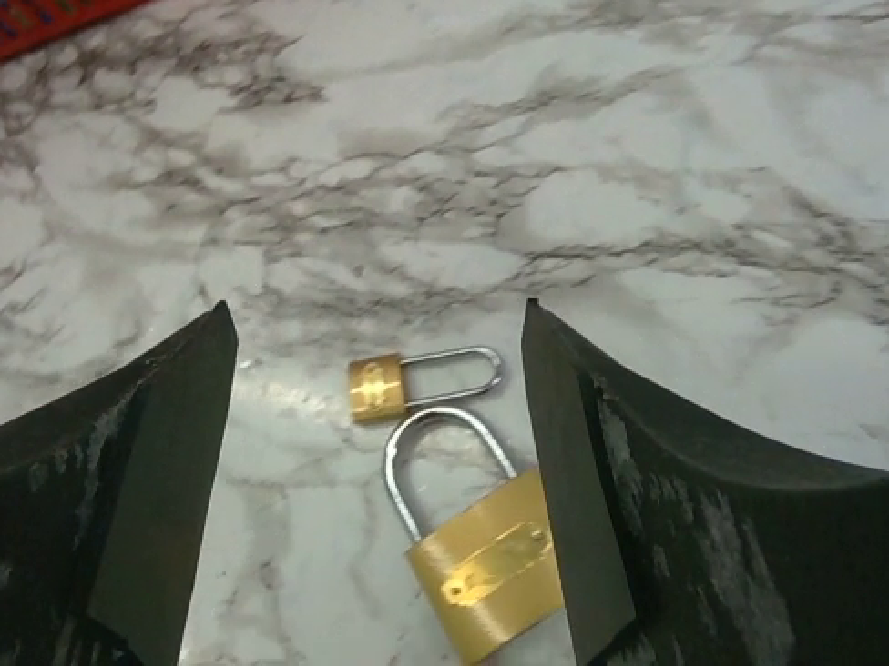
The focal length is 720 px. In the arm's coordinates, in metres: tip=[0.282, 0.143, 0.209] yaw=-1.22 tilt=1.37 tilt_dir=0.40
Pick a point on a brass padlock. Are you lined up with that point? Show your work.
Brass padlock: pixel (483, 566)
Going straight down, the gripper lands at: (506, 480)
Error right in the picture ≈ -0.010 m
Error up in the picture ≈ -0.035 m
Picture right, in the arm's axes = (cos(yaw), sin(yaw)) = (cos(-1.22), sin(-1.22)) = (0.344, -0.939)
Picture up, in the arm's axes = (-sin(yaw), cos(yaw)) = (0.939, 0.344)
Move = error right · picture right + error up · picture up = -0.010 · (0.344, -0.939) + (-0.035) · (0.939, 0.344) = (-0.036, -0.003) m
New position = tip + move = (0.282, 0.143) + (-0.036, -0.003) = (0.246, 0.140) m
Length of the move = √((-0.036)² + (-0.003)²) = 0.036 m
Lined up (within 0.02 m)? 0.036 ≥ 0.02, so no
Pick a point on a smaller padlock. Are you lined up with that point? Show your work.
Smaller padlock: pixel (378, 393)
Going straight down, the gripper lands at: (506, 480)
Error right in the picture ≈ -0.055 m
Error up in the picture ≈ 0.040 m
Picture right, in the arm's axes = (cos(yaw), sin(yaw)) = (cos(-1.22), sin(-1.22)) = (0.344, -0.939)
Picture up, in the arm's axes = (-sin(yaw), cos(yaw)) = (0.939, 0.344)
Move = error right · picture right + error up · picture up = -0.055 · (0.344, -0.939) + 0.040 · (0.939, 0.344) = (0.019, 0.065) m
New position = tip + move = (0.282, 0.143) + (0.019, 0.065) = (0.301, 0.208) m
Length of the move = √(0.019² + 0.065²) = 0.068 m
Lined up (within 0.02 m)? 0.068 ≥ 0.02, so no
